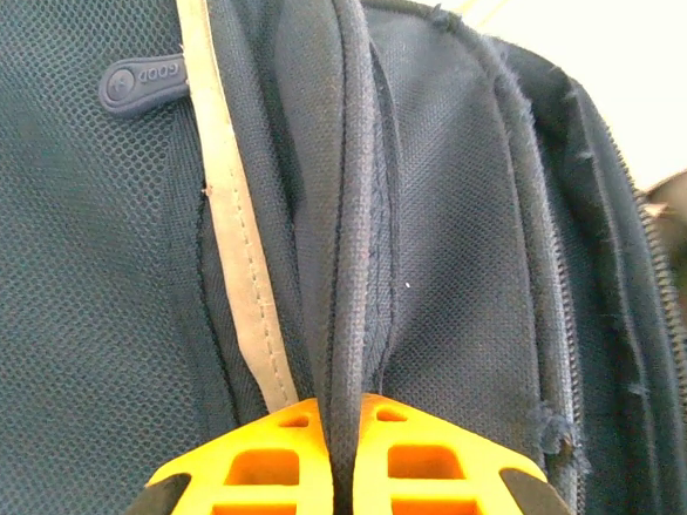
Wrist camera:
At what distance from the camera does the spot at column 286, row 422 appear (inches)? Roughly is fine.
3 inches
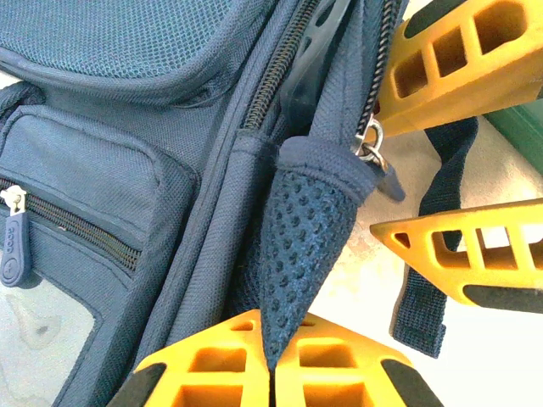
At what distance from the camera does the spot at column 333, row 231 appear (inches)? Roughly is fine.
3 inches
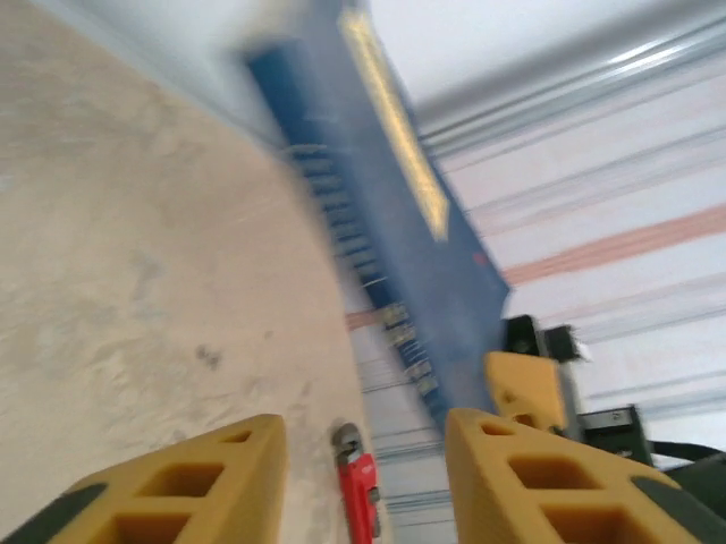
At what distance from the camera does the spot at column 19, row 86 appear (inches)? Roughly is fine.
12 inches
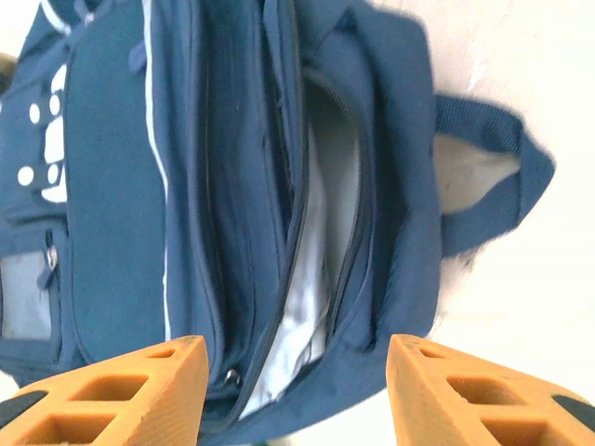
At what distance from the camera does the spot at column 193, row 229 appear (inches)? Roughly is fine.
7 inches
